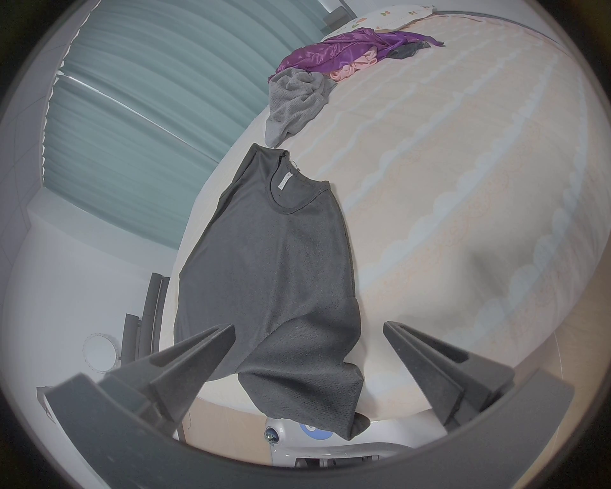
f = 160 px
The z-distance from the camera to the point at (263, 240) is 24.5 cm.
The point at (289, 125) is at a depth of 31.1 cm.
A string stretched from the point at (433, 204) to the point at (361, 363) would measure 13.5 cm.
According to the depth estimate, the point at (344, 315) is 12.3 cm from the camera.
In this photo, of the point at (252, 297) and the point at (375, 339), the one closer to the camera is the point at (375, 339).
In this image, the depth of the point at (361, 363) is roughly 10.5 cm.
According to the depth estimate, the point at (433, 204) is 10.8 cm from the camera.
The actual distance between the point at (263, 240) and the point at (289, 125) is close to 26.2 cm.
